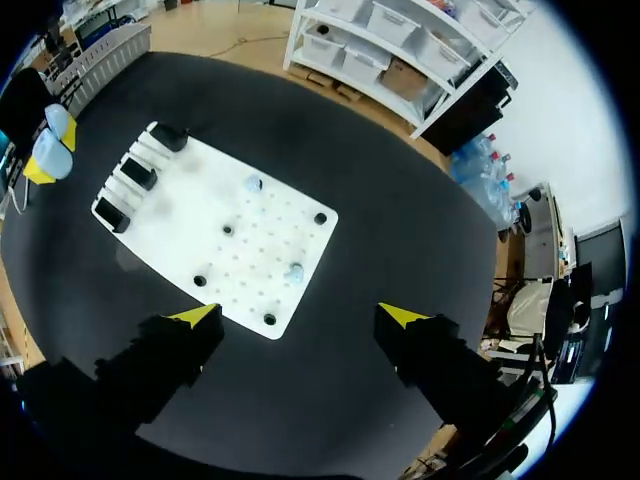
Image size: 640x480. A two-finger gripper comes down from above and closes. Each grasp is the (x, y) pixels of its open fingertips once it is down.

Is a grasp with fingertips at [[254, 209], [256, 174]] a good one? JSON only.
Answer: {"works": true}

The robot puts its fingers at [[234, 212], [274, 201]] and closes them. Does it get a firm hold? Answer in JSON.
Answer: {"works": false, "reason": "slips"}

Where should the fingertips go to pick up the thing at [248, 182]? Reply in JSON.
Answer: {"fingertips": [[236, 192], [269, 190]]}

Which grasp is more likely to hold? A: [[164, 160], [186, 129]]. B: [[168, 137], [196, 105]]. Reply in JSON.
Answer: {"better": "A", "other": "finger_hits_object"}

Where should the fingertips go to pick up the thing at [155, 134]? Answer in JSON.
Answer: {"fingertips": [[160, 157], [181, 128]]}

